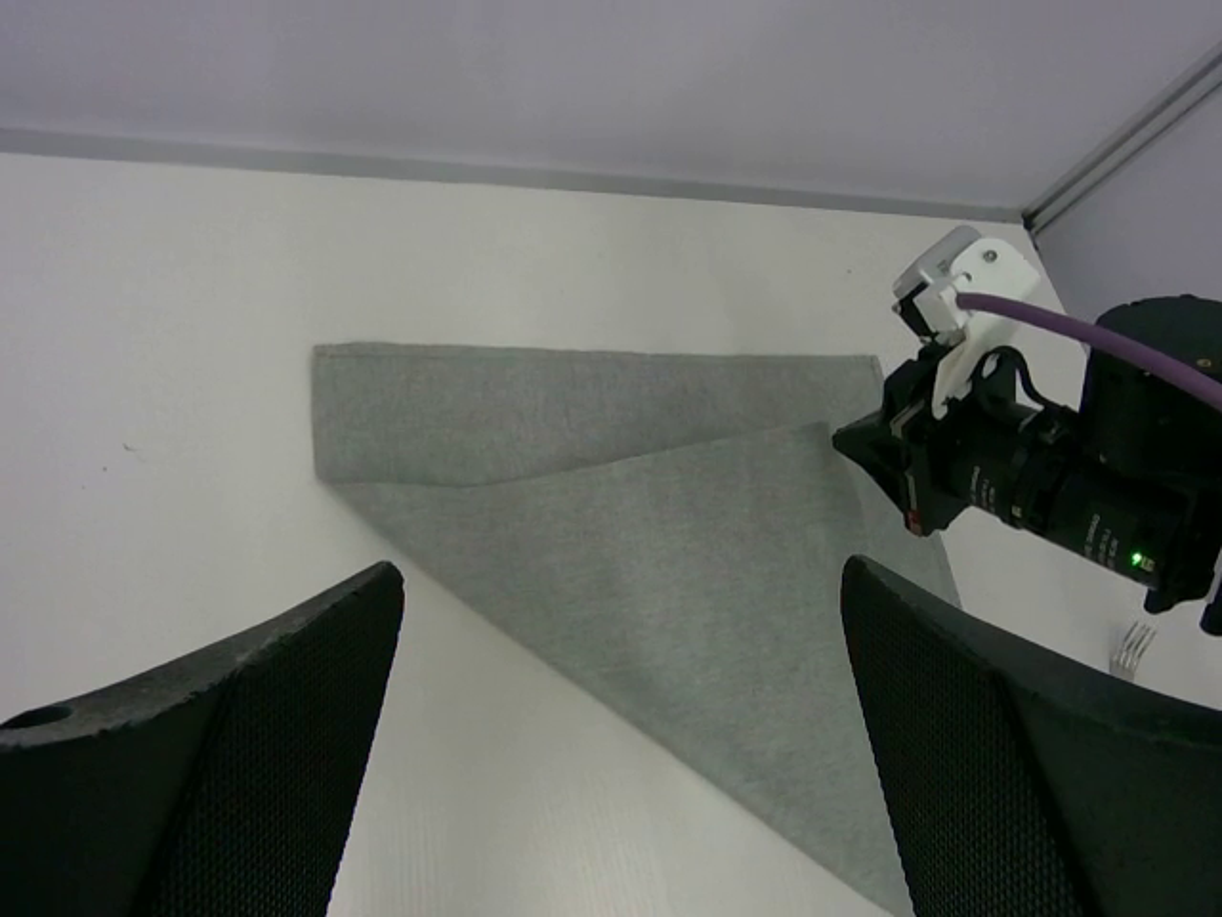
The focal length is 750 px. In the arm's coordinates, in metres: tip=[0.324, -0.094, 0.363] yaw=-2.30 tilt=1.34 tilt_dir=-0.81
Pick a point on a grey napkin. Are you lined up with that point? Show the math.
Grey napkin: pixel (652, 516)
Where the gripper would land if lowered straight down: (431, 733)
Offset right in the image ≈ 0.144 m
Offset up in the image ≈ 0.157 m
Image right, in the arm's axes = (cos(yaw), sin(yaw)) = (cos(-2.30), sin(-2.30)) = (-0.666, -0.746)
Image up, in the arm's axes = (-sin(yaw), cos(yaw)) = (0.746, -0.666)
Move = offset right * image right + offset up * image up = 0.144 * (-0.666, -0.746) + 0.157 * (0.746, -0.666) = (0.021, -0.212) m
New position = tip + move = (0.324, -0.094) + (0.021, -0.212) = (0.345, -0.306) m
Length of the move = sqrt(0.021^2 + (-0.212)^2) = 0.213 m
Lined up (within 0.02 m)? 0.213 >= 0.02, so no
